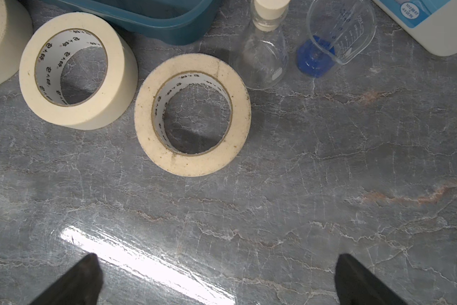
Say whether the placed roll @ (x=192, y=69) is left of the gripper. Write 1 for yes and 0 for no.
1
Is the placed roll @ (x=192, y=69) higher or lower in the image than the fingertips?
higher
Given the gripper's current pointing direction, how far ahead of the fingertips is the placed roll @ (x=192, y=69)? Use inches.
7.2
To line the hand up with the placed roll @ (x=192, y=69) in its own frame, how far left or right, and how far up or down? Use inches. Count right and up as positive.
-1.0, 1.3
